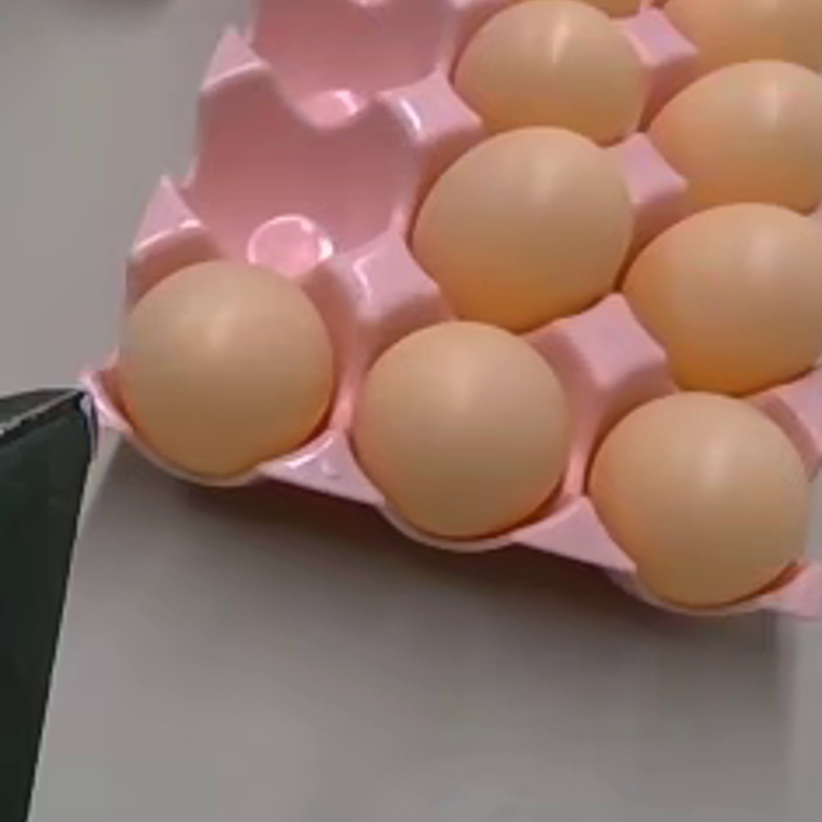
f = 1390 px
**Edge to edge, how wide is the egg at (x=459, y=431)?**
My estimate is 35 mm.

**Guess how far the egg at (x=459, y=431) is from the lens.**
Maybe 225 mm.

